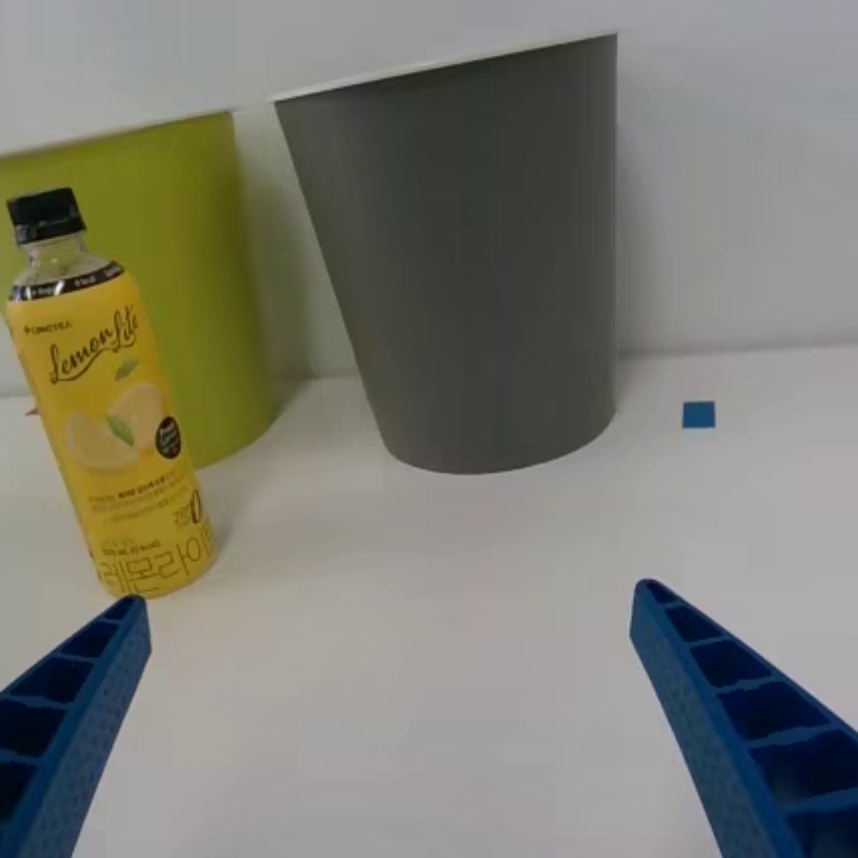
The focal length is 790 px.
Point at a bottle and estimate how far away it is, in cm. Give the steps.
Location: (85, 343)
Edge pixels: (36, 195), (167, 590)
Size in the image = √((167 - 36)² + (590 - 195)²) = 416 px
True size ≈ 20.4 cm
Depth = focal length × true size / size in the image = 790 × 20.4 / 416 = 38.7 cm
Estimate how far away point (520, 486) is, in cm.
45.1
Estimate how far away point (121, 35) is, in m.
0.60
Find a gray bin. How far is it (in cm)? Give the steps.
Location: (470, 253)
Edge pixels: (444, 67), (519, 465)
Size in the image = √((519 - 444)² + (465 - 67)²) = 405 px
True size ≈ 22.8 cm
Depth = focal length × true size / size in the image = 790 × 22.8 / 405 = 44.5 cm
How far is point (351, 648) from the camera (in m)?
0.35
